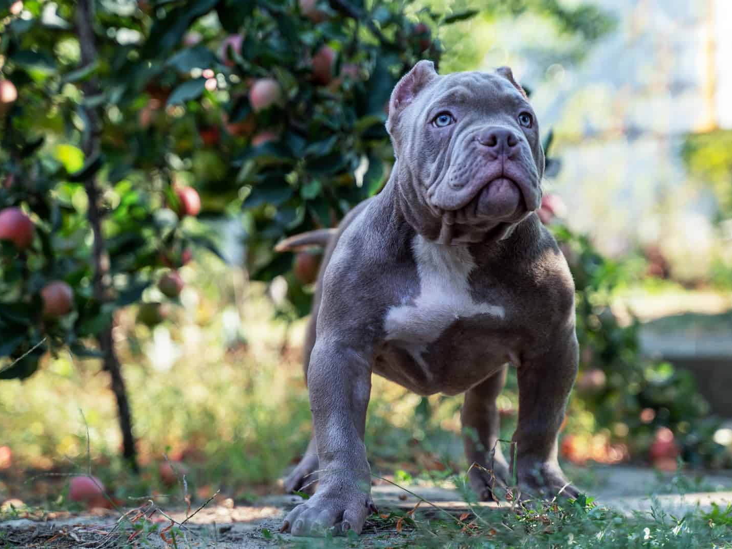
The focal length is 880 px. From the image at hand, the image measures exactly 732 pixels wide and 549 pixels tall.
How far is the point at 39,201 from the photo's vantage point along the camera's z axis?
138 inches

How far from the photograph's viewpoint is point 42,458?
4951 millimetres

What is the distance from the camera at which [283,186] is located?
338cm

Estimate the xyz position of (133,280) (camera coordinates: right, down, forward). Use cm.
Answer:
(-99, 3, 374)

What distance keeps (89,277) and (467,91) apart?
7.81 ft

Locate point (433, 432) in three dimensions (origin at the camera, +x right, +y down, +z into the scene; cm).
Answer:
(35, 81, 452)

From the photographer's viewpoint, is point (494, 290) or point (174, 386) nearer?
point (494, 290)

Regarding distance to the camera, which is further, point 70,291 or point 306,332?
point 70,291

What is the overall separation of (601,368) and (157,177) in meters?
2.59

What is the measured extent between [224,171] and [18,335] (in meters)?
1.22

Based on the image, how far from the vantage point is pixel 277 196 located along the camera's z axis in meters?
3.35

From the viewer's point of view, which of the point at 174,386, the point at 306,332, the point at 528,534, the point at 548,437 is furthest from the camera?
the point at 174,386

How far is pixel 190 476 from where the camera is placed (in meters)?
4.01

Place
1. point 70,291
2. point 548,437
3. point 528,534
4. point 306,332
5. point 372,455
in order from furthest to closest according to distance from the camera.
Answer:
1. point 372,455
2. point 70,291
3. point 306,332
4. point 548,437
5. point 528,534

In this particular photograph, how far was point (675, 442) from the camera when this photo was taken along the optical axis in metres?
5.00

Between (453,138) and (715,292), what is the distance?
34.9 ft

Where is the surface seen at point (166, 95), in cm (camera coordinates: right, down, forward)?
(-89, -80, 391)

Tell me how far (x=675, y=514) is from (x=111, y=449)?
3.32 metres

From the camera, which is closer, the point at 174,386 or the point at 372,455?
the point at 372,455

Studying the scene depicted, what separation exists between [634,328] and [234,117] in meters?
2.61

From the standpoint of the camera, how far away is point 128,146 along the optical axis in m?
4.01

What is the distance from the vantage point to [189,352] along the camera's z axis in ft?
20.9

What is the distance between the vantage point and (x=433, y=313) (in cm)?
215
